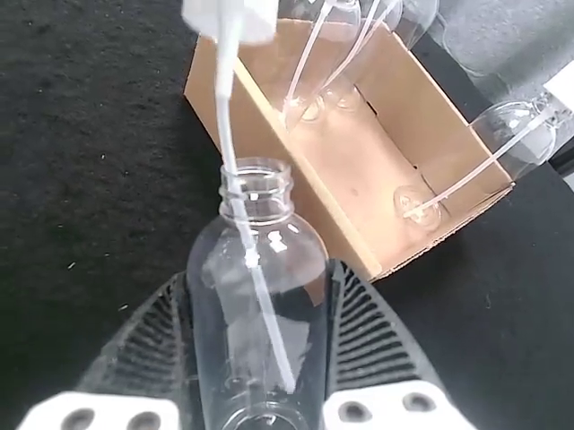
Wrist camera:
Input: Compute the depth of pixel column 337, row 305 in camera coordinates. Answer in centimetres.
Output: Estimated at 11.4 cm.
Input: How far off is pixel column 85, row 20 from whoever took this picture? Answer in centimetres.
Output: Pixel column 85, row 20 sits about 23.0 cm away.
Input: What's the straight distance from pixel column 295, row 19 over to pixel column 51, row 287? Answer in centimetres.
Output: It comes to 15.9 cm.
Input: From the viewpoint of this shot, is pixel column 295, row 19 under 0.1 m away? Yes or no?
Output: no
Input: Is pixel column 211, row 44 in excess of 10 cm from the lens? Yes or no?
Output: yes
